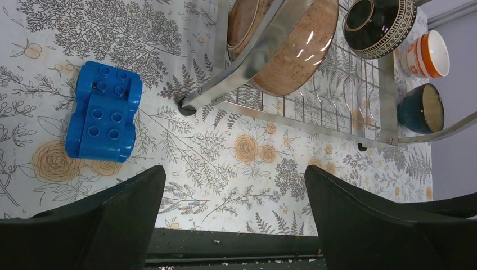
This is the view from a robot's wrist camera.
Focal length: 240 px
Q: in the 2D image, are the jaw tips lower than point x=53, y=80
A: Yes.
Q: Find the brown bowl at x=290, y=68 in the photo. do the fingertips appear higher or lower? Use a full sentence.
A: The fingertips are lower in the photo.
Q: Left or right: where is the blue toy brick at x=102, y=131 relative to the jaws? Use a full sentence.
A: Horizontally, the blue toy brick at x=102, y=131 is offset from the gripper to the left.
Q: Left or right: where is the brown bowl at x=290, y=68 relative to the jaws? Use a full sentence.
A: Horizontally, the brown bowl at x=290, y=68 is offset from the gripper to the right.
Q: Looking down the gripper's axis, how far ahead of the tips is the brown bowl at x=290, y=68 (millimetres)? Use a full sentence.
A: Projected onto the approach axis, the distance from the fingertips to the brown bowl at x=290, y=68 comes to 110 millimetres.
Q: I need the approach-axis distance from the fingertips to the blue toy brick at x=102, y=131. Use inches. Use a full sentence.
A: In the pointing direction, the distance still to close between the jaws and the blue toy brick at x=102, y=131 is 2.4 inches.
